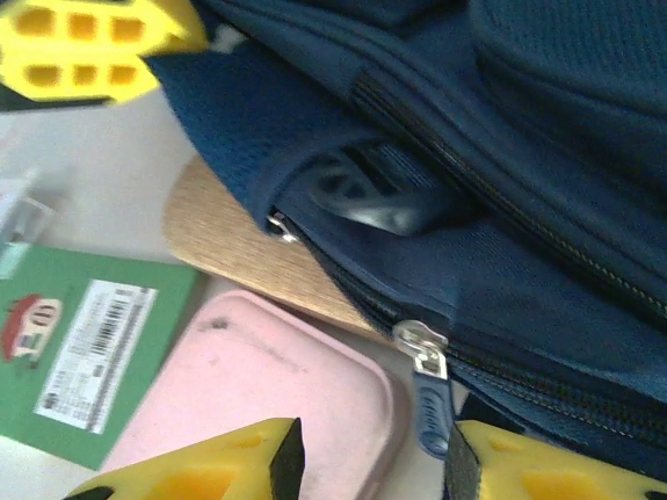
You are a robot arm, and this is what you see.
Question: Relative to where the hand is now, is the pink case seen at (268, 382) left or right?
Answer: left

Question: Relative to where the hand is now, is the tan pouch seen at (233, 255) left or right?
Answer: left

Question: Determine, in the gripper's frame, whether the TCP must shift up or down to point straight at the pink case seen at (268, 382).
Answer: down

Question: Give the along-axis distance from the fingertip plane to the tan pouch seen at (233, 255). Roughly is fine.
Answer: 9 centimeters

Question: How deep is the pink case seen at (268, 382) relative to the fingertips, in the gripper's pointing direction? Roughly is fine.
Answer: 5 centimeters

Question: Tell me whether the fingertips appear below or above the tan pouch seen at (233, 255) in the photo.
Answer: below

